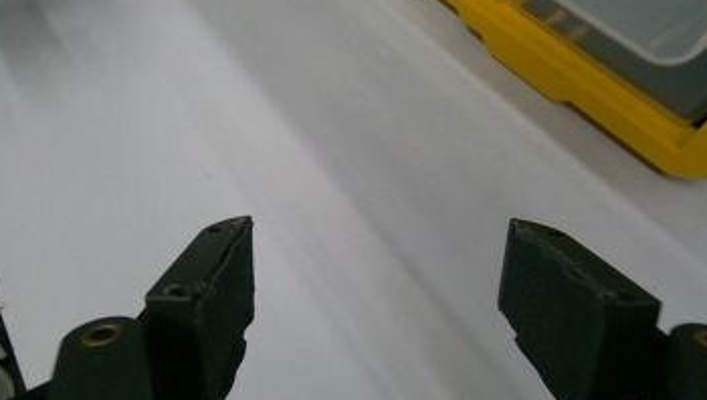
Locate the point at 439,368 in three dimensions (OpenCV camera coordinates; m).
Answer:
(0.037, 0.073, 0.188)

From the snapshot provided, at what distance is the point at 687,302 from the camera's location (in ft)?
0.62

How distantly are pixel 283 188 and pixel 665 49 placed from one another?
18.2cm

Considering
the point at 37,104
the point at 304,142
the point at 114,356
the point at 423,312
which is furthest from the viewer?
the point at 37,104

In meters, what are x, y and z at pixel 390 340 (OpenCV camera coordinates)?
(0.017, 0.063, 0.196)

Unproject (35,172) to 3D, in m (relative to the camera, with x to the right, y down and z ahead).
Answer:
(-0.201, -0.017, 0.268)

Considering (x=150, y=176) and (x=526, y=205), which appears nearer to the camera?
(x=526, y=205)

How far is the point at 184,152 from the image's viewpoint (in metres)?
0.26

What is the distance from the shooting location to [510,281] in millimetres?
102

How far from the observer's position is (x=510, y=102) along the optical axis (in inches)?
9.64

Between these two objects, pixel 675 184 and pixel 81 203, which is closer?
pixel 675 184

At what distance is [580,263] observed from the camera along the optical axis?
0.08 metres

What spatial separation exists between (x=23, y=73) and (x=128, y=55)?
3.32 inches

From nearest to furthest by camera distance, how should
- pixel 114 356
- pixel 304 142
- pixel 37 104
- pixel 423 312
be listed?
pixel 114 356 → pixel 423 312 → pixel 304 142 → pixel 37 104

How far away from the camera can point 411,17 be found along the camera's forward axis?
0.28 m

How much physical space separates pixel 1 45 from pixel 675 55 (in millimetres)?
434

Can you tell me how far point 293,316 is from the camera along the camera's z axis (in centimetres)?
20.6

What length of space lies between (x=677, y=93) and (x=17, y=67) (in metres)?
0.41

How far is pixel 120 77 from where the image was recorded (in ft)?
0.97

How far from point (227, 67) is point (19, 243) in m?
0.16

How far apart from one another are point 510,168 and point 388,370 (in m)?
0.12

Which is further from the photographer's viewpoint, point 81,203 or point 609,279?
point 81,203

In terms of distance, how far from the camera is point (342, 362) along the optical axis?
0.637ft
